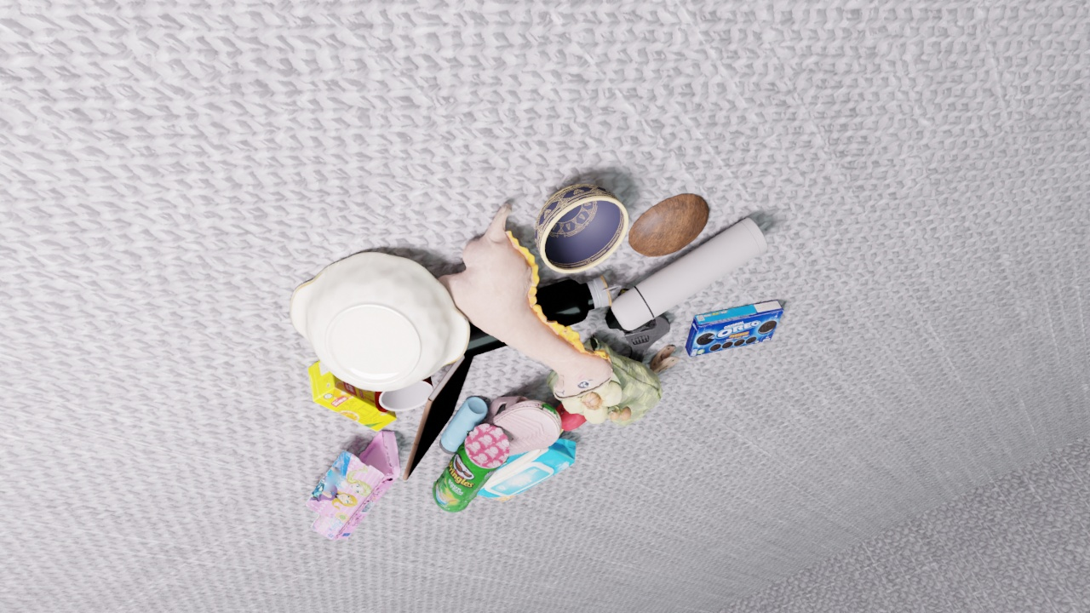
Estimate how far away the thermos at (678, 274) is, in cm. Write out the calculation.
Opposite edges: (609, 324), (761, 230)
Physical span across the view: about 24.4 cm
Span in pixels = sqrt((761 - 609)^2 + (324 - 230)^2) = 179 px
Focal length: about 780 px
Distance = focal length * physical span / span in pixels = 780 * 24.4 / 179 = 106.3 cm
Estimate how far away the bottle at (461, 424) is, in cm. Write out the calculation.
Opposite edges: (484, 399), (441, 447)
Physical span across the view: about 10.5 cm
Span in pixels = sqrt((484 - 441)^2 + (447 - 399)^2) = 64 px
Distance = focal length * physical span / span in pixels = 780 * 10.5 / 64 = 128.0 cm
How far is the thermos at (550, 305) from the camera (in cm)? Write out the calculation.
Opposite edges: (468, 344), (611, 350)
Physical span across the view: about 19.2 cm
Span in pixels = sqrt((611 - 468)^2 + (350 - 344)^2) = 143 px
Distance = focal length * physical span / span in pixels = 780 * 19.2 / 143 = 104.7 cm
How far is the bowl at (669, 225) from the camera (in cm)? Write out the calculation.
Opposite edges: (632, 248), (707, 202)
Physical span across the view: about 11.5 cm
Span in pixels = sqrt((707 - 632)^2 + (248 - 202)^2) = 88 px
Distance = focal length * physical span / span in pixels = 780 * 11.5 / 88 = 101.9 cm
